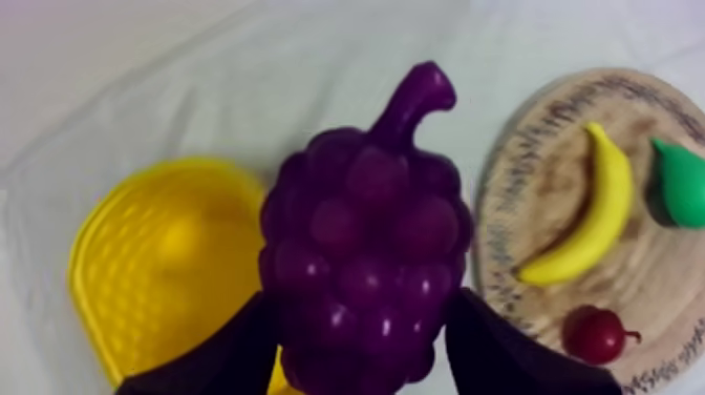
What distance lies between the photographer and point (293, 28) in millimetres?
377

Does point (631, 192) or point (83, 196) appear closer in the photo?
point (631, 192)

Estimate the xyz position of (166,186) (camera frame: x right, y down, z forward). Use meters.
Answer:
(-0.142, -0.011, 0.288)

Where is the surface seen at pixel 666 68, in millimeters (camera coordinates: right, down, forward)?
(337, -142, 320)

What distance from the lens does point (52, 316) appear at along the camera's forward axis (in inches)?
15.16

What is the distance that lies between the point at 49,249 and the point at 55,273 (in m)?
0.030

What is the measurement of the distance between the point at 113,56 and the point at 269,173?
0.851ft

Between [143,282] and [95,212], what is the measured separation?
0.313 ft

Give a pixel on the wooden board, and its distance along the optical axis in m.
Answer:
[657, 274], 0.313 m

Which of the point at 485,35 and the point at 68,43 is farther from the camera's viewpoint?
the point at 68,43

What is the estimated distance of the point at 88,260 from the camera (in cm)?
27.6

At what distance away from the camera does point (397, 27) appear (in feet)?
1.188

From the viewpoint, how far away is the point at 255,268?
353mm

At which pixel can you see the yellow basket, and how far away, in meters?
(156, 274), 0.355 meters

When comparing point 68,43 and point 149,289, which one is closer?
point 149,289

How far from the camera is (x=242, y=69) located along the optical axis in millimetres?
382

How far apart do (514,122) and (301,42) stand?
216 millimetres

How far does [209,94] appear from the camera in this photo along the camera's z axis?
385mm

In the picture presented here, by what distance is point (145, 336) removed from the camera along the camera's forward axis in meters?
0.312
